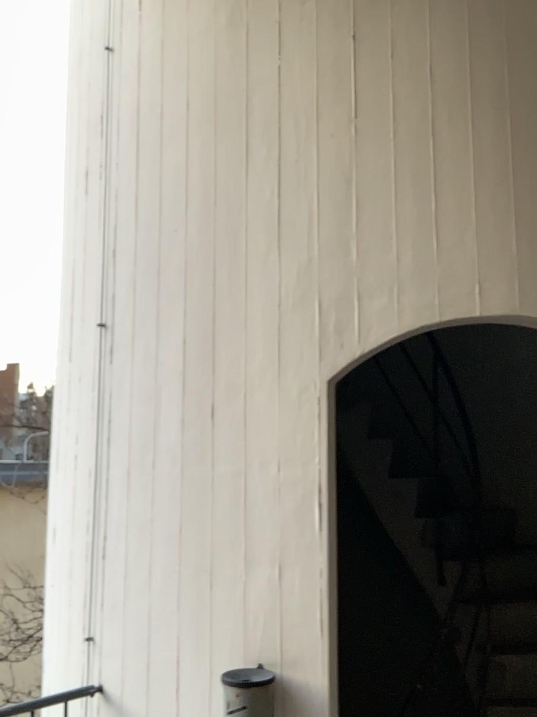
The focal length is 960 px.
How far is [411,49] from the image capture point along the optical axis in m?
2.95

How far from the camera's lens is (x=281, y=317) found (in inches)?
116

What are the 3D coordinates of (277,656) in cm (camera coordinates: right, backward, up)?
(3, -283, -86)

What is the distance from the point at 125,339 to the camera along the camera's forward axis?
3.29 m

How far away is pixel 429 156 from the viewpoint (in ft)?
9.52

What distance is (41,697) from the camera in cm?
306

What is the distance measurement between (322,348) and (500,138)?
86cm

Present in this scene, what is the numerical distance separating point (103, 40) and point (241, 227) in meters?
1.08

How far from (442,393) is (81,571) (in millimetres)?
2003

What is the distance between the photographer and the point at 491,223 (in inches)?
113

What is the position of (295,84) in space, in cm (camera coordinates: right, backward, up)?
(9, -302, 87)

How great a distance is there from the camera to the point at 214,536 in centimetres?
297

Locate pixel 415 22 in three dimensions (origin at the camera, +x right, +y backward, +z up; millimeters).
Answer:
(464, -2956, 1060)

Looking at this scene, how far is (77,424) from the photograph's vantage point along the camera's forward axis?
3.49 metres

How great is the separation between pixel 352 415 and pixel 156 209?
70.9 inches

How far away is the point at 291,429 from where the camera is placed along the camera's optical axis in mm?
2893

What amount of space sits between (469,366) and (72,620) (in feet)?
7.88
